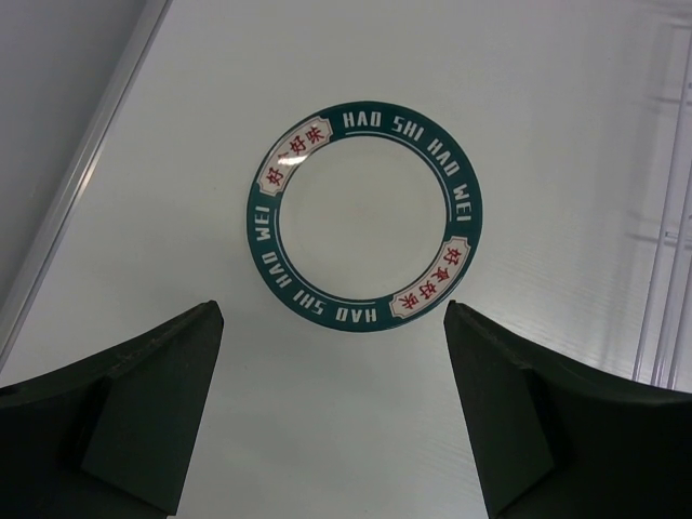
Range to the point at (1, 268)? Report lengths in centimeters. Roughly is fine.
37 cm.
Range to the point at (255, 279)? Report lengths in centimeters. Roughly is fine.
34 cm.
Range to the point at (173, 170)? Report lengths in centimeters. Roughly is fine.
37 cm.
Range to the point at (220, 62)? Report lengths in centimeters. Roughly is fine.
38 cm.
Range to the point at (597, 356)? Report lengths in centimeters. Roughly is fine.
30 cm.
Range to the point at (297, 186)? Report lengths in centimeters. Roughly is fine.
35 cm.
